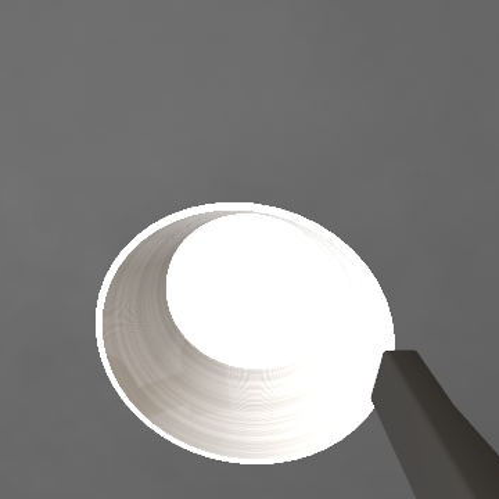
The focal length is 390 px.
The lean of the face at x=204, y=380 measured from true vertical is 16 deg.
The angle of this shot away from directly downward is 20 deg.
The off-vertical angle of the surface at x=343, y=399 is 15 deg.
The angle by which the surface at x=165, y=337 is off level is 74 deg.
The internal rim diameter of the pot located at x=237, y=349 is 12 cm.
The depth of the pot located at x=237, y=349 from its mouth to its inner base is 5 cm.
